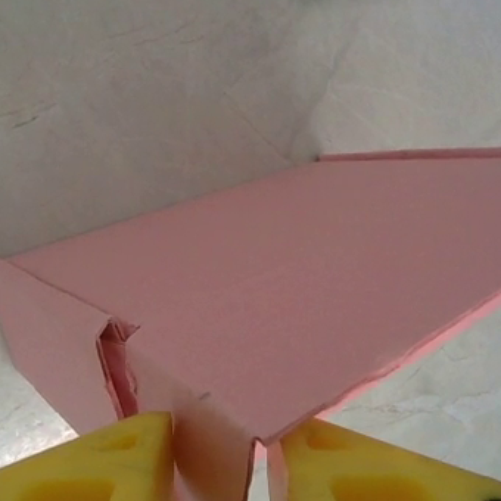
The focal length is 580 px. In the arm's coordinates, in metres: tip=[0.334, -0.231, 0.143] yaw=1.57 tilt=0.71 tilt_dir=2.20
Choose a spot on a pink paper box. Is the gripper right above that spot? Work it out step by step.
Pink paper box: at (235, 310)
Where the gripper would land: (111, 377)
Offset right in the image ≈ 0.013 m
Offset up in the image ≈ 0.018 m
Image right, in the arm's axes = (cos(yaw), sin(yaw)) = (cos(1.57), sin(1.57)) = (0.001, 1.000)
Image up, in the arm's axes = (-sin(yaw), cos(yaw)) = (-1.000, 0.001)
Move = offset right × image right + offset up × image up = 0.013 × (0.001, 1.000) + 0.018 × (-1.000, 0.001) = (-0.018, 0.013) m
Target = tip + move = (0.334, -0.231) + (-0.018, 0.013) = (0.316, -0.218) m
Length of the move = √((-0.018)² + 0.013²) = 0.022 m
Lined up (within 0.02 m)? 0.022 ≥ 0.02, so no
